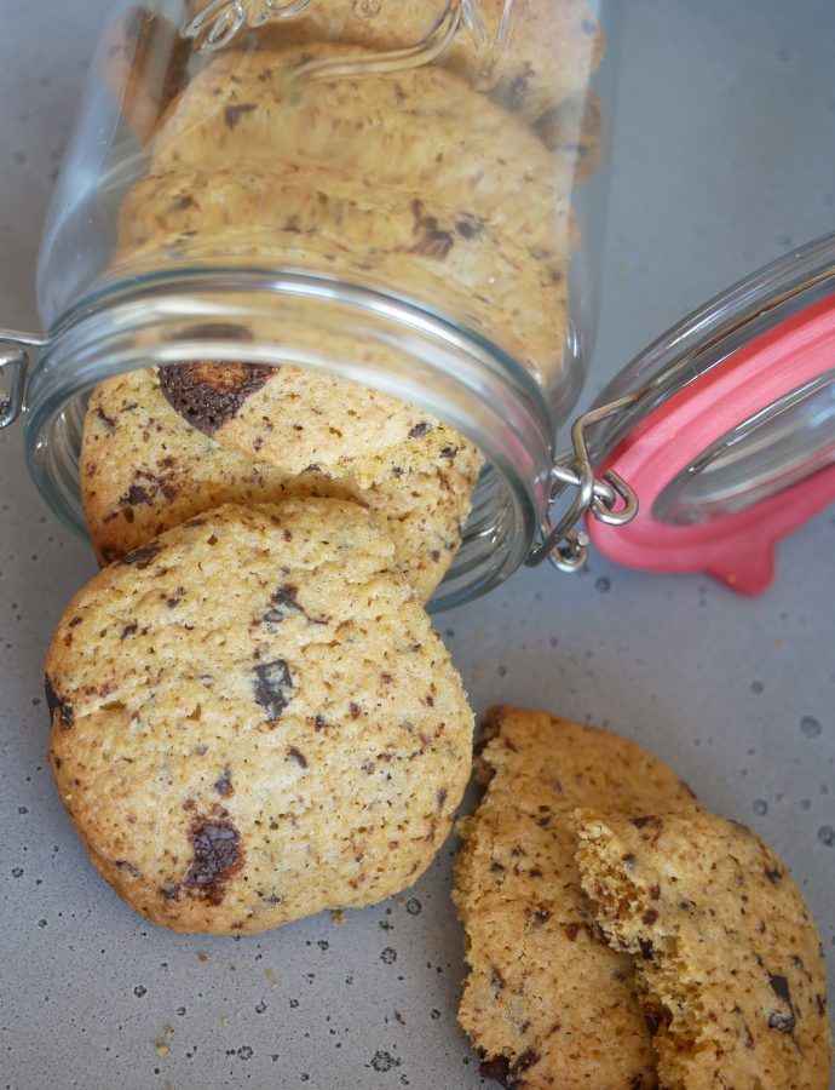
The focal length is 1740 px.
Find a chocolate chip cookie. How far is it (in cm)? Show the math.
Location: (211, 474)
Endpoints: (80, 459), (468, 506)
Size in pixels = √((468 − 80)² + (506 − 459)²) = 391 px
True size ≈ 7.2 cm
Distance = focal length × true size / size in pixels = 1740 × 7.2 / 391 = 32.0 cm
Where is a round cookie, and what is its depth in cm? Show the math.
Location: (347, 253)
Endpoints: (122, 231), (565, 330)
Size in pixels = √((565 − 122)² + (330 − 231)²) = 454 px
True size ≈ 7.5 cm
Distance = focal length × true size / size in pixels = 1740 × 7.5 / 454 = 28.7 cm
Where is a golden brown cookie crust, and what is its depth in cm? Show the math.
Location: (255, 721)
Endpoints: (248, 931), (263, 506)
Size in pixels = √((263 − 248)² + (931 − 506)²) = 425 px
True size ≈ 7.4 cm
Distance = focal length × true size / size in pixels = 1740 × 7.4 / 425 = 30.3 cm
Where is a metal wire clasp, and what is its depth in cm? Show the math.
Location: (587, 498)
Endpoints: (559, 569), (614, 401)
Size in pixels = √((614 − 559)² + (569 − 401)²) = 177 px
True size ≈ 3.3 cm
Distance = focal length × true size / size in pixels = 1740 × 3.3 / 177 = 32.4 cm
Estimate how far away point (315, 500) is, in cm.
31.4
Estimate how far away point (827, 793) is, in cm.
36.5
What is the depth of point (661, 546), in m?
0.372
